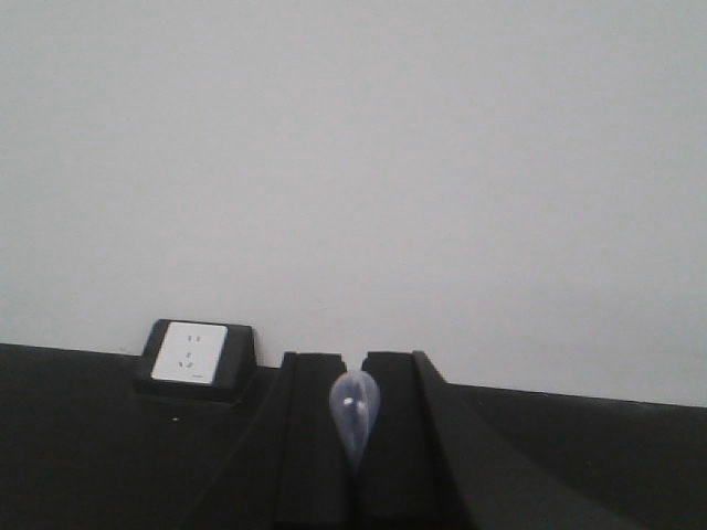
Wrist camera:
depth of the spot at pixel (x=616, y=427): 26.4 inches
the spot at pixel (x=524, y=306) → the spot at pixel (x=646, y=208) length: 7.2 inches
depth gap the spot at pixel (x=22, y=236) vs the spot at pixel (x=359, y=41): 6.7 inches
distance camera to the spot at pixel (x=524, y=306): 27.6 inches
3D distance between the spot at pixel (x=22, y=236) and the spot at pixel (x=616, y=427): 33.2 inches
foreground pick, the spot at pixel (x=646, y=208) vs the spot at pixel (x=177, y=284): The spot at pixel (x=646, y=208)
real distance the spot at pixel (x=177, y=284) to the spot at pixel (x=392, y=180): 13.6 inches
